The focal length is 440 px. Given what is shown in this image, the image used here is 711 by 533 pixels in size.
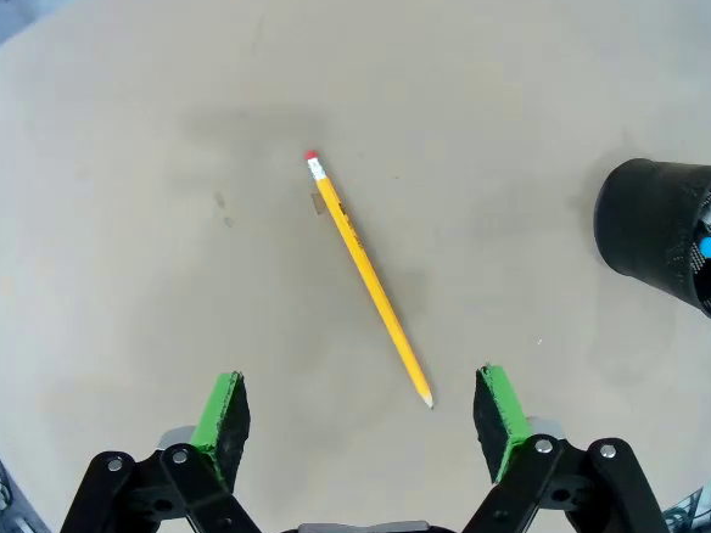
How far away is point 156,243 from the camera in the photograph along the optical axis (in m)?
0.251

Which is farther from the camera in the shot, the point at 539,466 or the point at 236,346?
the point at 236,346

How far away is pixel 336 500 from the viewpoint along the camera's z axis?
29.7 cm

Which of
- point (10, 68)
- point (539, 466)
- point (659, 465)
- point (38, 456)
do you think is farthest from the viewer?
point (659, 465)

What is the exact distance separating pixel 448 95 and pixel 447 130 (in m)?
0.021

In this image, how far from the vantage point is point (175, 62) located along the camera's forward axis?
226 mm

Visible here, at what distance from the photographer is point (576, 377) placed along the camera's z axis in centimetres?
28.0

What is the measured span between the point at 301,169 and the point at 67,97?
164 mm

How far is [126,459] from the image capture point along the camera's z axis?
3.53 inches

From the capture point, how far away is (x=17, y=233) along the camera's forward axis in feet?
0.802

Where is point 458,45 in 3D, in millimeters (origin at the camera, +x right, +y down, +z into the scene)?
(60, -128, 229)

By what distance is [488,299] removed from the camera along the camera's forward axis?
26.4cm

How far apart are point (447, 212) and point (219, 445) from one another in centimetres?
18.8

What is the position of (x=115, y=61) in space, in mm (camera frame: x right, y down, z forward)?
(-148, -126, 223)

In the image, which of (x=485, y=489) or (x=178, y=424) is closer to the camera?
(x=178, y=424)

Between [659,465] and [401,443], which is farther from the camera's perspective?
[659,465]

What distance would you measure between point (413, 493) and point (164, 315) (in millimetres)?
217

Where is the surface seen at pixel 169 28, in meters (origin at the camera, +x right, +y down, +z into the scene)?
(-0.110, -0.142, 0.220)

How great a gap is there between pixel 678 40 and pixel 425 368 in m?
0.301

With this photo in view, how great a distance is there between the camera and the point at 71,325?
261 millimetres

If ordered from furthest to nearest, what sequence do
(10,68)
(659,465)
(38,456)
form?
1. (659,465)
2. (38,456)
3. (10,68)

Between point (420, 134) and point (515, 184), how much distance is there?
0.212 ft

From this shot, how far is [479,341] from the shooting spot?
27.0 cm
